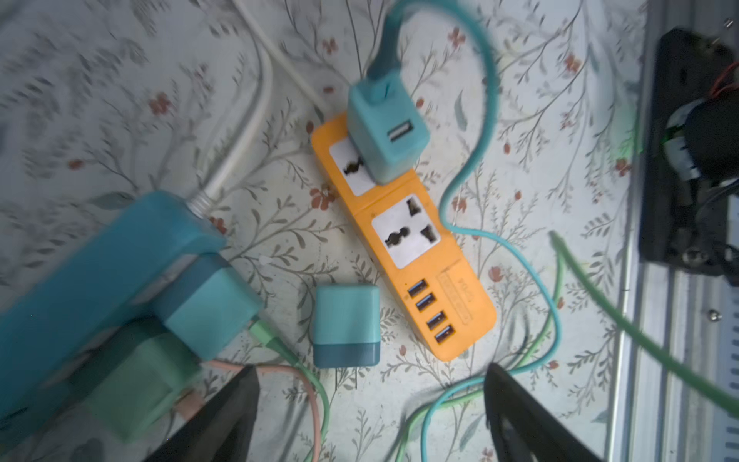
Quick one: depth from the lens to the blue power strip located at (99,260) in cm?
12.1 cm
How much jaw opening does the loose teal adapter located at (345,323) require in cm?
4.2 cm
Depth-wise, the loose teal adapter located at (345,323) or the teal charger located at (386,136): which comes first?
the teal charger
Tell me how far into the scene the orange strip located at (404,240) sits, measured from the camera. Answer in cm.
16.1 cm
